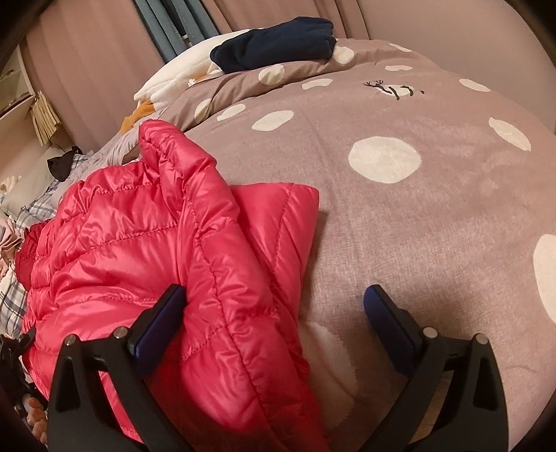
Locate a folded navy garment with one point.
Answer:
(278, 42)

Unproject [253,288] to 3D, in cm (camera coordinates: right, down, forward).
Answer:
(-0.9, 2.3, 7.9)

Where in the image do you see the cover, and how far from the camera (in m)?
(400, 226), 0.114 m

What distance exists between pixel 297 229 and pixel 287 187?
2.6cm

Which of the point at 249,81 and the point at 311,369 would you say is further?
the point at 249,81

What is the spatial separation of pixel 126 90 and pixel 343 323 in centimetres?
161.4

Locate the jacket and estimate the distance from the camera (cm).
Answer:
(139, 236), 11.6 cm

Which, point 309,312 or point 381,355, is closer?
point 381,355

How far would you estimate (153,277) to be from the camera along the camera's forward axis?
10.9cm

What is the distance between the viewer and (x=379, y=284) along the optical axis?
99 mm

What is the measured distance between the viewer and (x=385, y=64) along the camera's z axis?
13.33 inches

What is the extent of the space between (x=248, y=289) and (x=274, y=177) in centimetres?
13.1

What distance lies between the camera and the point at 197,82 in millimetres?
423

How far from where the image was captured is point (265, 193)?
116 millimetres

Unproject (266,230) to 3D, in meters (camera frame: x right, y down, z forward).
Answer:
(-0.006, 0.001, 0.106)

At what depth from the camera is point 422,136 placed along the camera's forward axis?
155mm

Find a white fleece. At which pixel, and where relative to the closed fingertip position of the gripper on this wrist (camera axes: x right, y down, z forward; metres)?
(174,80), offset (-0.340, -0.516, 0.385)

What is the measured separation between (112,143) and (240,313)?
1322 millimetres

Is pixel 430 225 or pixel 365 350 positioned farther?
pixel 430 225

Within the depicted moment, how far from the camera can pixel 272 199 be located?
0.114 m

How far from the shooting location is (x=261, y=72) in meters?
0.405
